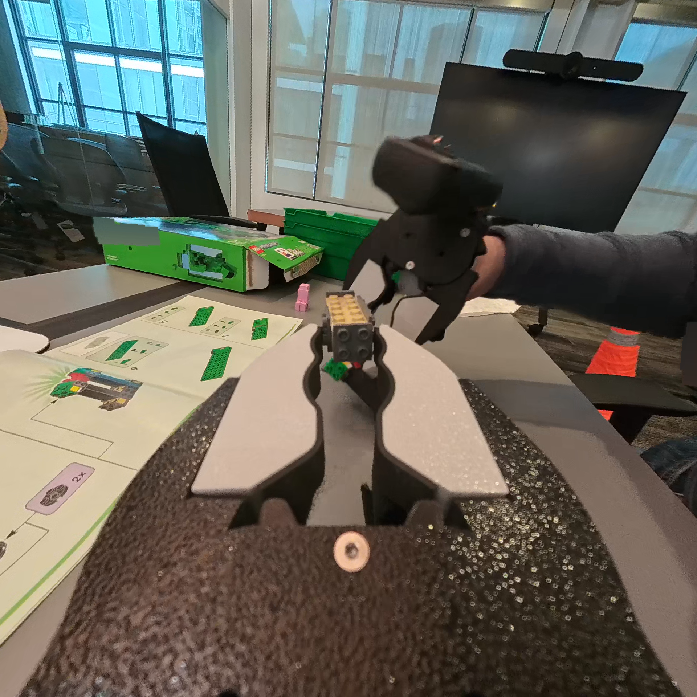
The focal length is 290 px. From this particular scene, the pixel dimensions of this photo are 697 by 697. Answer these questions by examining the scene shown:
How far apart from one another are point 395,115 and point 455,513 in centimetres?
455.3

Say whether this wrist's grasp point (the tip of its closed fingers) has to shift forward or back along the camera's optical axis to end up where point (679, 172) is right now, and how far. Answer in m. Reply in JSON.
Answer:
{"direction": "forward", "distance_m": 2.997}

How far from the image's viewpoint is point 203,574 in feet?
0.154

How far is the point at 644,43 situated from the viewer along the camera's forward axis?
2.841 m

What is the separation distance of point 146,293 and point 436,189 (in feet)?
1.460

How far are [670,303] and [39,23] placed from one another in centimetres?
657.3

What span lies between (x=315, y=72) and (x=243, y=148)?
1.247 metres

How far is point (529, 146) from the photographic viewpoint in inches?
91.74

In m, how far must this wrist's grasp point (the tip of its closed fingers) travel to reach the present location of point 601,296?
0.273

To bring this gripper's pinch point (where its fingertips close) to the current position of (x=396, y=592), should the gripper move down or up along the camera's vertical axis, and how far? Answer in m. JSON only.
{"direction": "down", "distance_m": 0.046}

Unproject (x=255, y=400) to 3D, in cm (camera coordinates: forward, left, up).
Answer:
(8.6, 2.7, -1.5)

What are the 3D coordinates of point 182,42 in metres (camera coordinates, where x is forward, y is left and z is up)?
(3.480, 1.980, 3.639)

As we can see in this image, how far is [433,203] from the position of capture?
141mm

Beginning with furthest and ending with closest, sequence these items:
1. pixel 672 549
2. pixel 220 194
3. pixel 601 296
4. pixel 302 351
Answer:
1. pixel 220 194
2. pixel 601 296
3. pixel 672 549
4. pixel 302 351

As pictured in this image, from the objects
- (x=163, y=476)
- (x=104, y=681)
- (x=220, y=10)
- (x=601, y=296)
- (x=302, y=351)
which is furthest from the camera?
(x=220, y=10)

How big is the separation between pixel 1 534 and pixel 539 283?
397mm

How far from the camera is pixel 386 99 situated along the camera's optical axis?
3509 millimetres

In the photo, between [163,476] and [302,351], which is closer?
[163,476]

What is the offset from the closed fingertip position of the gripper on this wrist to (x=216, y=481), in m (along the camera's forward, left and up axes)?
(-0.080, 0.029, -0.038)

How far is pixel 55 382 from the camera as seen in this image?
0.692ft

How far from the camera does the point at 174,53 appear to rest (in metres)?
3.536

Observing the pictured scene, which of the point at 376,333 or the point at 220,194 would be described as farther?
the point at 220,194

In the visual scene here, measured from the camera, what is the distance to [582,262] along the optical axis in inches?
10.35

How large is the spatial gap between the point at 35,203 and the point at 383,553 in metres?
3.781

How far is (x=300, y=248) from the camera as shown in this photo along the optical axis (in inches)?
22.26

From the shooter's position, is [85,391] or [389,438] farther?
[85,391]

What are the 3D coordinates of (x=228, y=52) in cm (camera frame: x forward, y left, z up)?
(331.2, 135.5, 334.9)
